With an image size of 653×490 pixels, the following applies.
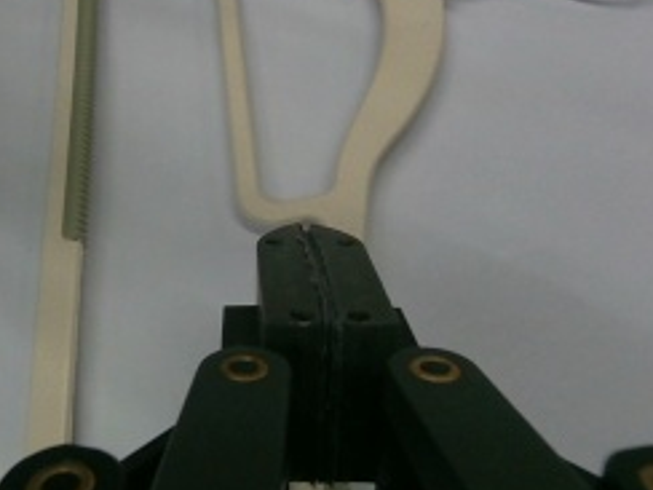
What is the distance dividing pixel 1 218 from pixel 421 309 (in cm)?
12.3

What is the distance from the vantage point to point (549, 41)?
0.606ft

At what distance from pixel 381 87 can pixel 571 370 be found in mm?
92

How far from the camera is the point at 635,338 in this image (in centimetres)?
14.6

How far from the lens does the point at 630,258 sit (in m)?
0.154

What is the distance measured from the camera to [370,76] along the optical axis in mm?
181

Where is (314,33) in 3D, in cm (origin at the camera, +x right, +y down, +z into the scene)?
(-0.4, -6.9, 19.0)

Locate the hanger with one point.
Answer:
(400, 65)

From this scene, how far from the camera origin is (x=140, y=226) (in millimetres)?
161

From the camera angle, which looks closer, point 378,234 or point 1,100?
point 378,234

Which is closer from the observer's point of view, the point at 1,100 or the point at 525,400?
the point at 525,400

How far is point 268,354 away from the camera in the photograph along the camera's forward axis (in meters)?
0.077

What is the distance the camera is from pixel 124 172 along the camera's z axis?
0.169 metres

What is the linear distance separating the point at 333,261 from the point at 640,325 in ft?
0.281

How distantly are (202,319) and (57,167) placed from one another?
6.9 centimetres

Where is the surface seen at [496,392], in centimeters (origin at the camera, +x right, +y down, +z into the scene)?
(2.0, 1.7, 7.1)

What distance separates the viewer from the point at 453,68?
182 mm

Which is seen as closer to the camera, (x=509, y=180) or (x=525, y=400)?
(x=525, y=400)
